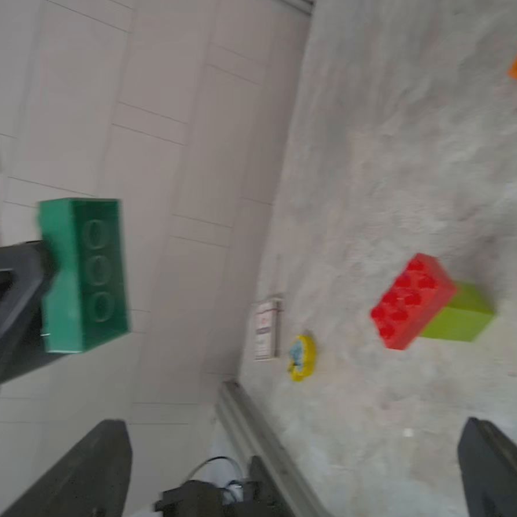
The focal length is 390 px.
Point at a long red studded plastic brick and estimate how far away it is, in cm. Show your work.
Pixel: (422, 288)
Edge pixels: (380, 336), (441, 267)
Span in the image = sqrt((441 - 380)**2 + (336 - 267)**2) = 92 px
Physical span ~ 7.0 cm
Depth = focal length * physical span / span in the image = 390 * 7.0 / 92 = 29.7 cm
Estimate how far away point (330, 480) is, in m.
0.439
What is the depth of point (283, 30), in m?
0.775
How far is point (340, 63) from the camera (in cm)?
60.6
